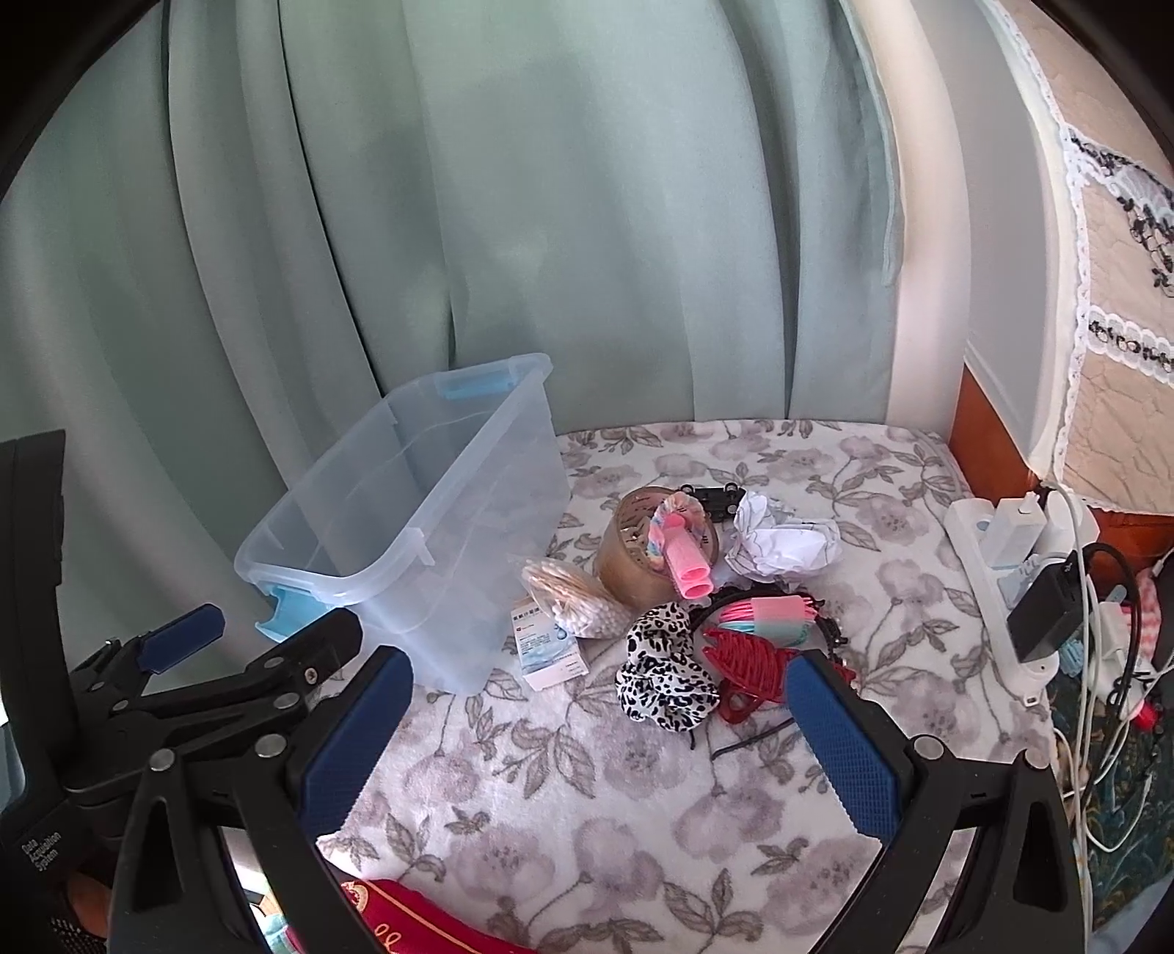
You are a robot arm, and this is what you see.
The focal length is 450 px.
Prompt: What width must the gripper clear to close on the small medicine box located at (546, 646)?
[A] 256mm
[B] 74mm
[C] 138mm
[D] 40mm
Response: D

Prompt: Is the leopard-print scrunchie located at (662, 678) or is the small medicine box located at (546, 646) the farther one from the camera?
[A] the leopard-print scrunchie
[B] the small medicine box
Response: B

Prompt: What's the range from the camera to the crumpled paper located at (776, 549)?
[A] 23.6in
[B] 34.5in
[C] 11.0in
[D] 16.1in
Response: C

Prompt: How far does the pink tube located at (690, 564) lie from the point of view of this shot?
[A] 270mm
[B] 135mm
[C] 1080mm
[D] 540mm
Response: A

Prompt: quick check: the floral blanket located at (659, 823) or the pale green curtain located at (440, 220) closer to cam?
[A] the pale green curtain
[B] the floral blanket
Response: B

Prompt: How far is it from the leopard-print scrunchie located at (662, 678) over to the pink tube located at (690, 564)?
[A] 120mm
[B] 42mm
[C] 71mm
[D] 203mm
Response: C

